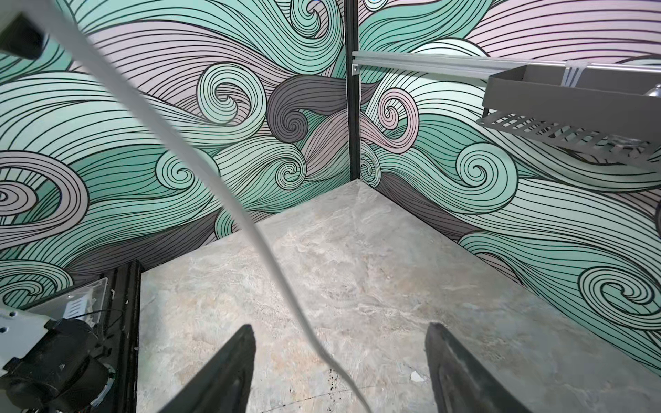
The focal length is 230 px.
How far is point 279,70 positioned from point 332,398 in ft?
2.32

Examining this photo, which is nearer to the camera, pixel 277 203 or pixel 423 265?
pixel 423 265

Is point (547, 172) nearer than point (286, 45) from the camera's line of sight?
Yes

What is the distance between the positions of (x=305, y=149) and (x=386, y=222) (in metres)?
0.35

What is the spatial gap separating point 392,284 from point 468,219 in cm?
25.6

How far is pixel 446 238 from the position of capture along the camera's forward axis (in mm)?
631

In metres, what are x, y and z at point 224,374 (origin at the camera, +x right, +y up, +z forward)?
(-0.036, -0.051, 0.073)

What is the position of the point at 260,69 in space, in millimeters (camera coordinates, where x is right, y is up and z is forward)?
(-209, 331, 613)

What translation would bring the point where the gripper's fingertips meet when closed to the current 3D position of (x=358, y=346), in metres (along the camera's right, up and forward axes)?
(0.036, -0.199, 0.338)

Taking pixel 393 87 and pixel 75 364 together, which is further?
pixel 393 87

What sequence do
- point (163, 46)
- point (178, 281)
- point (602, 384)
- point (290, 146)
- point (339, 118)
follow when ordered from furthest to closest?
1. point (339, 118)
2. point (290, 146)
3. point (178, 281)
4. point (163, 46)
5. point (602, 384)

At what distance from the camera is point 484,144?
0.51 m

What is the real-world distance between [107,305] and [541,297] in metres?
0.97

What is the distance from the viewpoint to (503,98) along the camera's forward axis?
306 mm

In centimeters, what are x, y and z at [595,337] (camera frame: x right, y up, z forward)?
(46.0, -22.7, 41.8)

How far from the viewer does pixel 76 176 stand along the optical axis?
0.50m

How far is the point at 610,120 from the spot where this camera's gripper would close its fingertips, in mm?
331

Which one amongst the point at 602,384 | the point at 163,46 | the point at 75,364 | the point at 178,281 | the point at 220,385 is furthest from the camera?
the point at 178,281

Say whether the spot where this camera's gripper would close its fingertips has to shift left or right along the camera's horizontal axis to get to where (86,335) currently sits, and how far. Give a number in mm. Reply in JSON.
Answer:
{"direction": "left", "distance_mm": 387}

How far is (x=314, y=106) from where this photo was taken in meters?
0.74

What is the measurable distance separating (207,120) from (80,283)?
1.635 ft

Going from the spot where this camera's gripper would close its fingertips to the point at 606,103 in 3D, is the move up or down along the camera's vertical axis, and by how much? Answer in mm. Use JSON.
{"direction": "up", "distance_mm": 144}

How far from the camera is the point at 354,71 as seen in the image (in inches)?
29.05

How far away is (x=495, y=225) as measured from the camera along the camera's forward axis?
0.54m

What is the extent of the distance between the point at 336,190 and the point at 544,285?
0.60m

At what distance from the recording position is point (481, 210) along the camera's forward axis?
560 millimetres

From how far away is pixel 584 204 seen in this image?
0.40 metres
